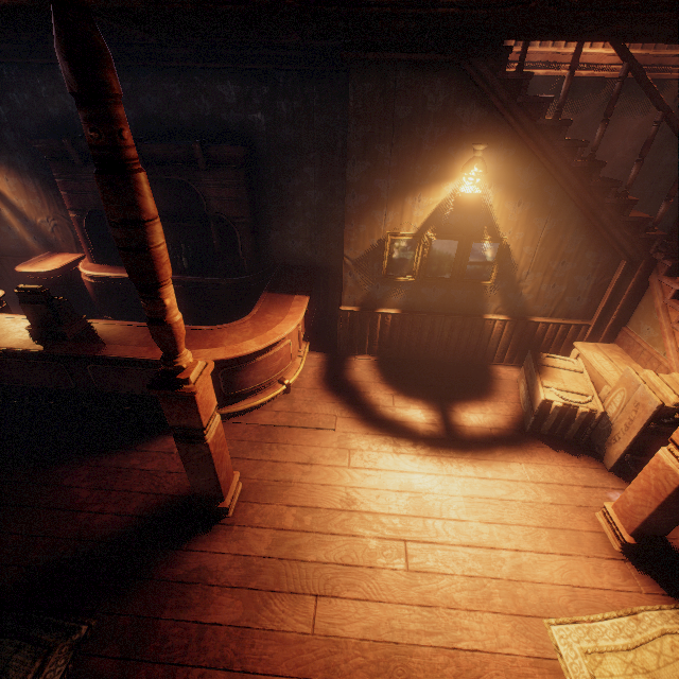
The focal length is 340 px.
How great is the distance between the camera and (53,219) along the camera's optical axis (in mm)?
6020

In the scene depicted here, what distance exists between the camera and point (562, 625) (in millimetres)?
2660

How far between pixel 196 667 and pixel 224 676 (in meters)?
0.21

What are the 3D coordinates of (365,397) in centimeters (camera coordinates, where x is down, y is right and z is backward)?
(81, 36, -475)

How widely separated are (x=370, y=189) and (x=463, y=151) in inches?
43.8

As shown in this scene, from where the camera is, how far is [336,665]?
244 centimetres

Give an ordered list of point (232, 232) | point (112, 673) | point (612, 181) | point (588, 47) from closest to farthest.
point (112, 673) < point (612, 181) < point (588, 47) < point (232, 232)

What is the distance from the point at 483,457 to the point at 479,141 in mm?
3610

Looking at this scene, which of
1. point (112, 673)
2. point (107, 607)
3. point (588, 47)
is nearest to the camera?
point (112, 673)

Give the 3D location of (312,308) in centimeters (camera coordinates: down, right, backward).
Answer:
(-60, -52, -655)

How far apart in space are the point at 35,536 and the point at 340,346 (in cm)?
404

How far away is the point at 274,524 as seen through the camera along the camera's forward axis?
128 inches

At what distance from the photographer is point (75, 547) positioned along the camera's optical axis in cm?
304

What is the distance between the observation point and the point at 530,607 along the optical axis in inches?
109

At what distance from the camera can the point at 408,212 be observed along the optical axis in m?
4.30

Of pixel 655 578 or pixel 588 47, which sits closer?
pixel 655 578

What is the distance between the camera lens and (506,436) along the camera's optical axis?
13.9 ft

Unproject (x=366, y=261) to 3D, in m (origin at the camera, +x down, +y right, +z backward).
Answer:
(-1.08, 0.37, -4.70)

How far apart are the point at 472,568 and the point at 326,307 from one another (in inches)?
183

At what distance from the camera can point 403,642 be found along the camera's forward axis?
8.39 feet

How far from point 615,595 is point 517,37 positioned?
4.97 m

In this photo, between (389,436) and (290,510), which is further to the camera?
(389,436)
